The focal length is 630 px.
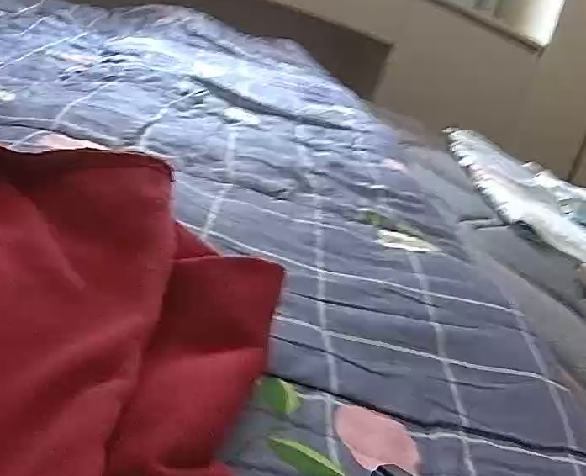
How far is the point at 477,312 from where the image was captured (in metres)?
0.38

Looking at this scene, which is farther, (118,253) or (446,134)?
(446,134)

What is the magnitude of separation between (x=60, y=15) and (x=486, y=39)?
4.314 feet

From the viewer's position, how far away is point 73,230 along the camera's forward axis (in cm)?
26.0

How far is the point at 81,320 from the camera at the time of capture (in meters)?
0.21

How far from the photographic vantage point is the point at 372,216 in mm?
490

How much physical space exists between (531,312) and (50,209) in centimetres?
44.2

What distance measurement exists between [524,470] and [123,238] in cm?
20.4

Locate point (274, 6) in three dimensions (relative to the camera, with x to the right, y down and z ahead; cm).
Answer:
(-3.3, -70.7, 183.3)

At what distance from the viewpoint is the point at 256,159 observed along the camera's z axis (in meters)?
0.51

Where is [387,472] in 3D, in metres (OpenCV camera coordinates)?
(0.022, 0.049, 0.128)

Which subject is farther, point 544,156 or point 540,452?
point 544,156

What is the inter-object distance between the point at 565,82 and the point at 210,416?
2.04 m

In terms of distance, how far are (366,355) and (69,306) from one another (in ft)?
0.47

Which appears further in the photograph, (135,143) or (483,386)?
(135,143)

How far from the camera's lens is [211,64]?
926mm

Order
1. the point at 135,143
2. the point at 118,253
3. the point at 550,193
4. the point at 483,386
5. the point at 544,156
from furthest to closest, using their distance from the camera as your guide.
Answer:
1. the point at 544,156
2. the point at 550,193
3. the point at 135,143
4. the point at 483,386
5. the point at 118,253

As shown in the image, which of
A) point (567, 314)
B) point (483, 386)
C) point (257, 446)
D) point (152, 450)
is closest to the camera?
point (152, 450)

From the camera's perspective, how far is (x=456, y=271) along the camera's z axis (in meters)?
0.43

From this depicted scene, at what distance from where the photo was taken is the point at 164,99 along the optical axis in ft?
2.00

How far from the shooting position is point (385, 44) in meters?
1.85

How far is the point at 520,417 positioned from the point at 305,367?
11.9 cm

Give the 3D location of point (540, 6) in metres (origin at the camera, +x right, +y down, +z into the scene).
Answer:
(0.881, -0.807, 1.960)
